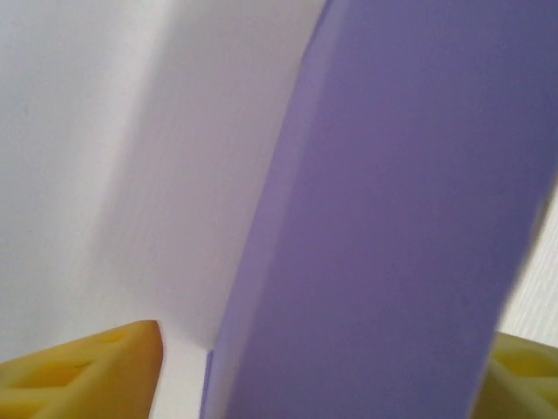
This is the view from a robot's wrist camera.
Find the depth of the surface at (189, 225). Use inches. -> around 6.4 inches
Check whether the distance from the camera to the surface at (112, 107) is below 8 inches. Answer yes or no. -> yes
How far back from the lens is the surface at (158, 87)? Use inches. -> around 6.2 inches
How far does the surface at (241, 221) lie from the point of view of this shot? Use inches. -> around 6.5 inches
